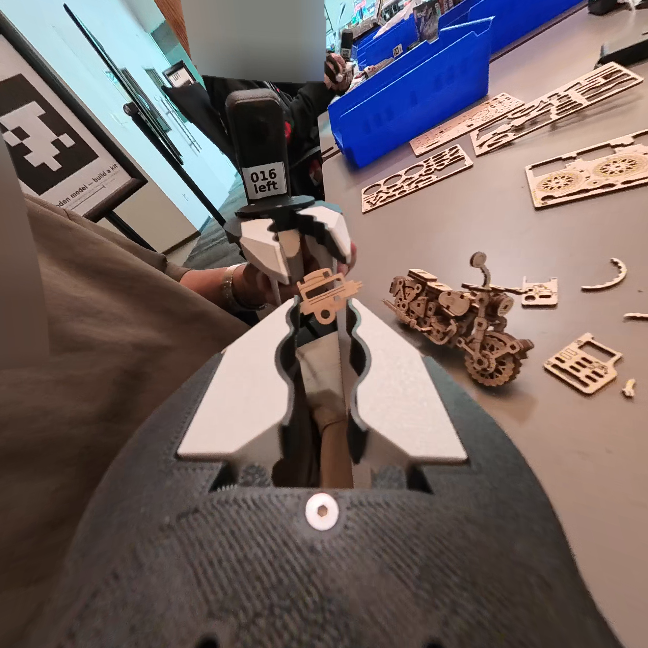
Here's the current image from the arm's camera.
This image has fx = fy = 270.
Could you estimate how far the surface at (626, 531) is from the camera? 12.5 cm
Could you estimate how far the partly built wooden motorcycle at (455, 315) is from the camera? 19.9 cm
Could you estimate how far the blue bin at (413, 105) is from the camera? 50.9 cm
